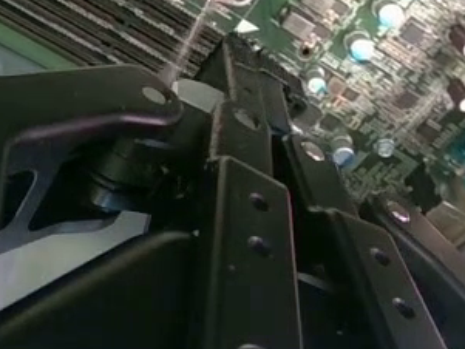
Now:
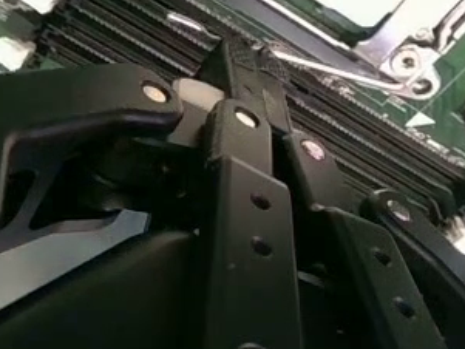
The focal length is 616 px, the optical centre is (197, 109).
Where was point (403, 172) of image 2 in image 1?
hidden
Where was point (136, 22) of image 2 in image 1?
out of view
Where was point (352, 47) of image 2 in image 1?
out of view
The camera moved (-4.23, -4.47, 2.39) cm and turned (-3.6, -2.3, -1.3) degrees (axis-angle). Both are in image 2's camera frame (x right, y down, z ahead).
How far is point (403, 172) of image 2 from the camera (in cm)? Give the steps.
Match in image 1: hidden, so can't triangulate
Estimated depth ≈ 19.5 cm
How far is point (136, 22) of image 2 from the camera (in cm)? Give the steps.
Match in image 1: out of view, so can't triangulate
Estimated depth ≈ 17.2 cm
